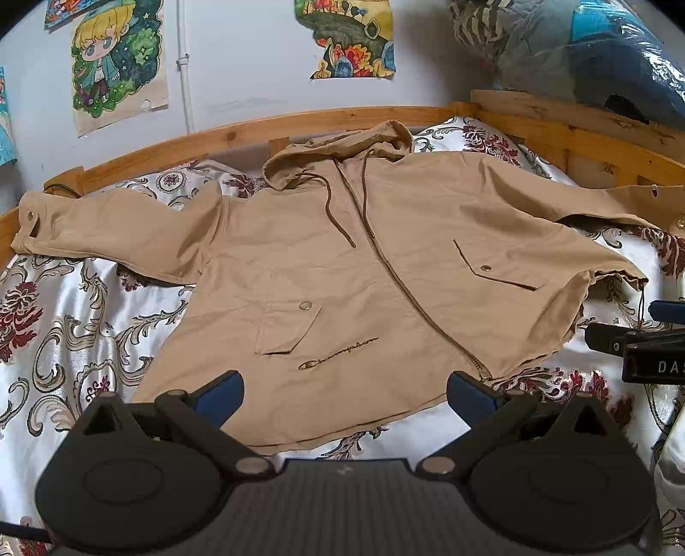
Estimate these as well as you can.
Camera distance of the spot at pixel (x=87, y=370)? 9.1 in
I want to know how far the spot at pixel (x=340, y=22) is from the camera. 22.8 in
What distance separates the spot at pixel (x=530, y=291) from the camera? 13.5 in
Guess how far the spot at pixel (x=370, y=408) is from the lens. 9.1 in
